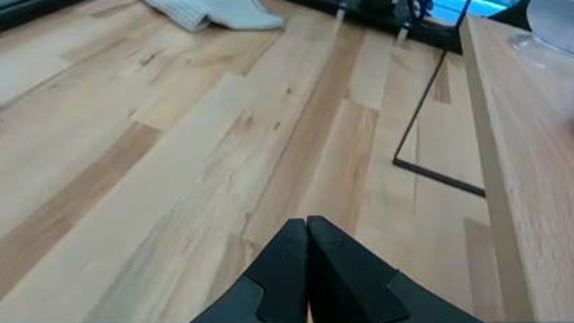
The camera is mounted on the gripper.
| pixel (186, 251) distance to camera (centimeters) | 28.7 |
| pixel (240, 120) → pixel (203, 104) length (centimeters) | 4.3 |
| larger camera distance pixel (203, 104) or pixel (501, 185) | pixel (203, 104) |
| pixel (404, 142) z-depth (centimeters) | 47.1 |
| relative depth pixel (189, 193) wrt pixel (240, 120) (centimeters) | -9.7 |
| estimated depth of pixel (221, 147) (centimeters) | 38.7 |
